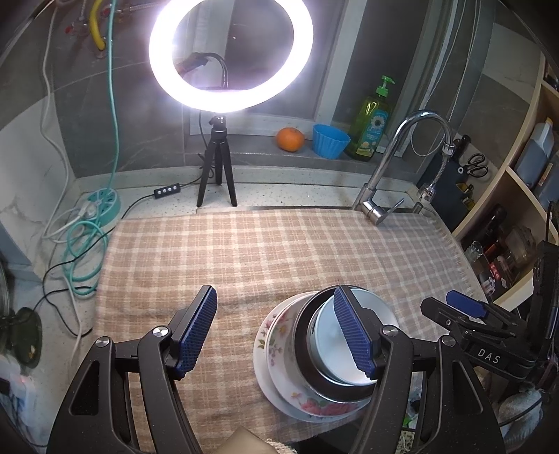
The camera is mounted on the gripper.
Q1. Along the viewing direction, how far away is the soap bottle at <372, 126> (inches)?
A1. 20 inches

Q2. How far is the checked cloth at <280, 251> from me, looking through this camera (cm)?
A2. 39 centimeters

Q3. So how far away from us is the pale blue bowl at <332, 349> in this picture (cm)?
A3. 18 centimeters

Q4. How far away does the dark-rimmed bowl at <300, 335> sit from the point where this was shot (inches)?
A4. 8 inches

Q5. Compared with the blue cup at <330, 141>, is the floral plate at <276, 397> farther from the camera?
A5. No

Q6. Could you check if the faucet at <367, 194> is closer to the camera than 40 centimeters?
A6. No

